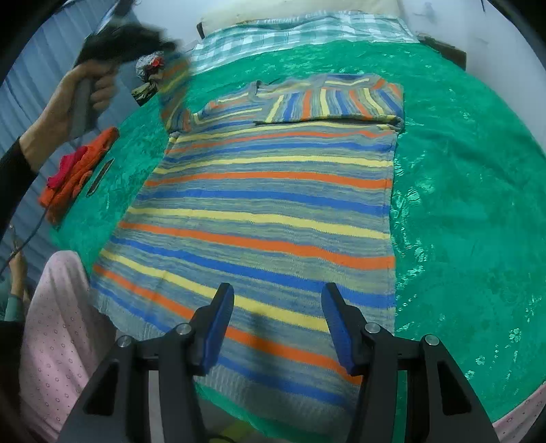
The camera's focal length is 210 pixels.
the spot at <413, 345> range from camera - 6 cm.
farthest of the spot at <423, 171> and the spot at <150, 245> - The spot at <150, 245>.
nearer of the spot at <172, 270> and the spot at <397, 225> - The spot at <397, 225>.
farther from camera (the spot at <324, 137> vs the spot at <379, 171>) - The spot at <324, 137>.
